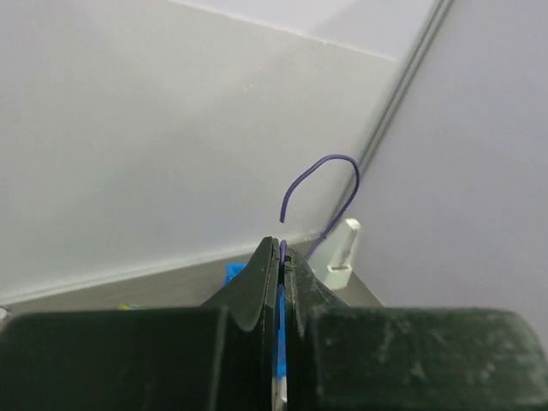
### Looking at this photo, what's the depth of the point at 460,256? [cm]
The point at 460,256 sits about 89cm away.

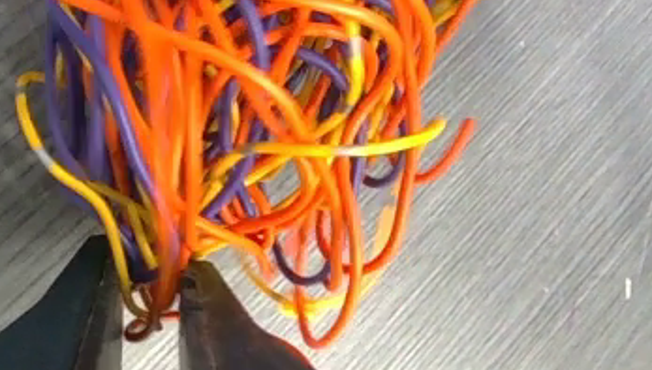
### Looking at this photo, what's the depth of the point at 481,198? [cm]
The point at 481,198 sits about 24cm away.

